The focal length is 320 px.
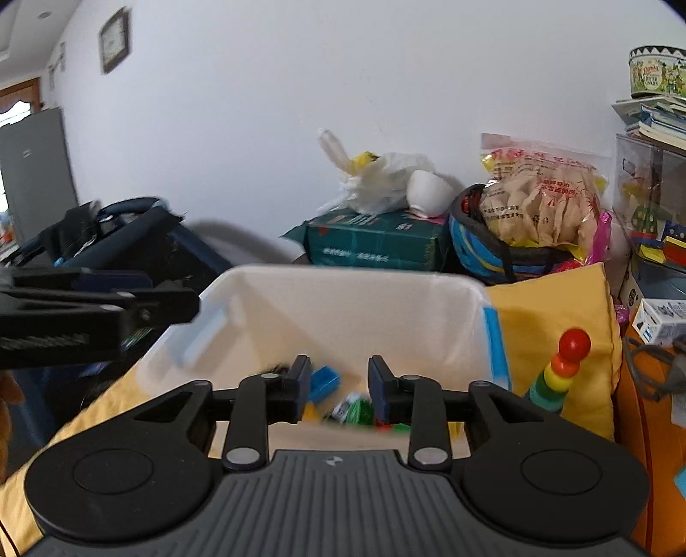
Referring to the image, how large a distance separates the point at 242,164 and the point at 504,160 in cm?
68.0

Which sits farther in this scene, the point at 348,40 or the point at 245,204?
the point at 245,204

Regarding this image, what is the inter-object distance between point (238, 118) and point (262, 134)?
9.6 centimetres

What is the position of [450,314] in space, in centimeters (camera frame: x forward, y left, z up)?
(28.3, -10.2, -2.3)

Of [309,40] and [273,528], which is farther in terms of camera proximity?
[309,40]

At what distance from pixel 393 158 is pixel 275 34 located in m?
0.451

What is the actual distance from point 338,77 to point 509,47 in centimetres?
36.5

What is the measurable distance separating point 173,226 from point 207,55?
20.73 inches

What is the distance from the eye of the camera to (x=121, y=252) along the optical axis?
498 mm

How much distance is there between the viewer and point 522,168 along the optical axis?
1.451 ft

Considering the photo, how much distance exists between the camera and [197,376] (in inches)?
10.43

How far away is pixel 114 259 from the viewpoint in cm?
47.9

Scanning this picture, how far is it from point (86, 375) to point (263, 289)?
554 mm

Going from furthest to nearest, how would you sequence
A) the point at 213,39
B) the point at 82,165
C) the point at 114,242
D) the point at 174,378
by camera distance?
1. the point at 82,165
2. the point at 213,39
3. the point at 114,242
4. the point at 174,378

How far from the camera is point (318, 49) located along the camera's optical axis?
1.844 ft

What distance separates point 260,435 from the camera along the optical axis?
6.5 cm

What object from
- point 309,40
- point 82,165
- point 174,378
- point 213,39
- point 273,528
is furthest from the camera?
point 82,165

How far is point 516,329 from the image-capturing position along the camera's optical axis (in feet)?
1.162

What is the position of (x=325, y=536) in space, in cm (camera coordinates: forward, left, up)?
(3.6, 0.2, -3.6)

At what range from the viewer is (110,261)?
0.472 metres

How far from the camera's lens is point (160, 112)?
869 millimetres

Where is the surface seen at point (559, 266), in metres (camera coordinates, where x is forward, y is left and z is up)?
(0.406, -0.334, 0.035)

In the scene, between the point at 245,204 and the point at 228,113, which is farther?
the point at 245,204
